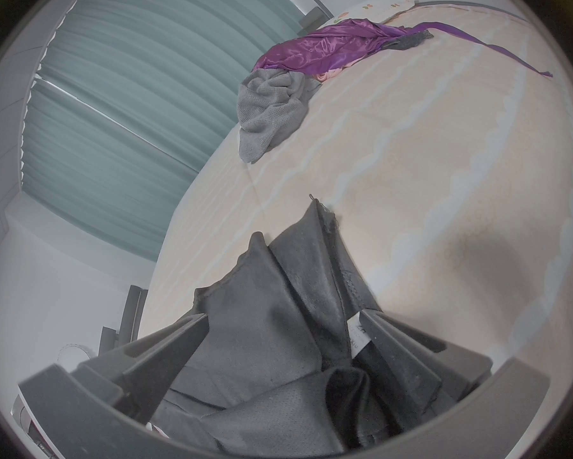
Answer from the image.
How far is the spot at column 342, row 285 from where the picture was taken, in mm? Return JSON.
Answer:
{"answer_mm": 95}
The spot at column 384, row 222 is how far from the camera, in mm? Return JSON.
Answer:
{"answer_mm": 100}
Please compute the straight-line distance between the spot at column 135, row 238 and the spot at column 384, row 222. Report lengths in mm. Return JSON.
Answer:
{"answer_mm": 2615}
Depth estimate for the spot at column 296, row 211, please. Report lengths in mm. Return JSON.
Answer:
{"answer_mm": 162}
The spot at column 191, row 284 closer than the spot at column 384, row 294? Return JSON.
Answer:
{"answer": false}
